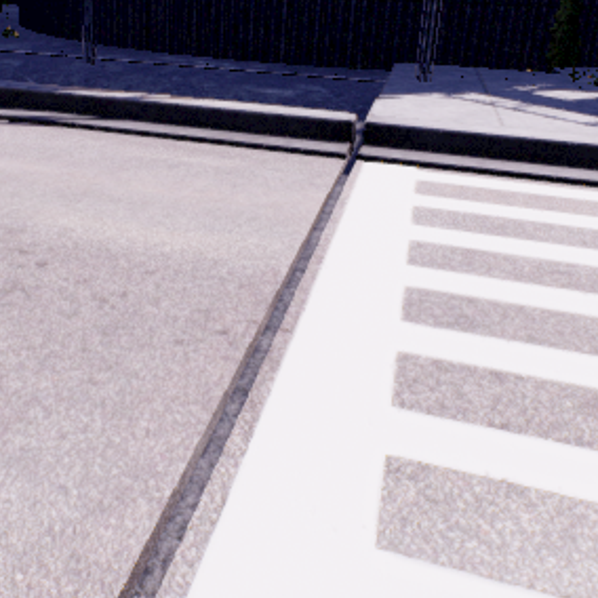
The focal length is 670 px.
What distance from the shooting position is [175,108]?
649 cm

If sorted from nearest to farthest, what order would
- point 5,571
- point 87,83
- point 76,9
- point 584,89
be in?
point 5,571 < point 87,83 < point 584,89 < point 76,9

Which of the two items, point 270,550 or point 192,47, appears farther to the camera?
point 192,47

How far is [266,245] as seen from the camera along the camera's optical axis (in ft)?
13.3

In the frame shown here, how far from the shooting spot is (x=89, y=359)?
2.80 meters

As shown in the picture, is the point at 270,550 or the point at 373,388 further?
the point at 373,388

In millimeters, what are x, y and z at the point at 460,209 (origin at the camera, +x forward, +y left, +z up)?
(4976, -1133, 677)

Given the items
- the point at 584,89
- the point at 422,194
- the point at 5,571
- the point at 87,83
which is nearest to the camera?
the point at 5,571

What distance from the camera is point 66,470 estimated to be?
2229 mm

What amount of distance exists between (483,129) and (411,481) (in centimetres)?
456

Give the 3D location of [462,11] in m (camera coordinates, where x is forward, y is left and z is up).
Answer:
(10.61, -2.62, 4.66)

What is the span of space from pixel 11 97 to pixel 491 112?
5152 millimetres

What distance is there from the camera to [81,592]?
6.09ft

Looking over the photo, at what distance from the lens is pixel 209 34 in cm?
1110

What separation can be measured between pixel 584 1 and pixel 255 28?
5381mm

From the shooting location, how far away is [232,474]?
2309 mm

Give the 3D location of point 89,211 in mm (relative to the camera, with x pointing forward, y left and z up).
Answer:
(4317, 1397, 586)

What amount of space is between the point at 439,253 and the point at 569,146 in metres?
2.61

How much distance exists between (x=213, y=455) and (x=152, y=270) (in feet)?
4.16

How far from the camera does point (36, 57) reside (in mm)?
10023

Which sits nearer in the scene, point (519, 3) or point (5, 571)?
point (5, 571)

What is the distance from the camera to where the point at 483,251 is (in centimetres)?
427

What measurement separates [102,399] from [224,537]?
0.78m
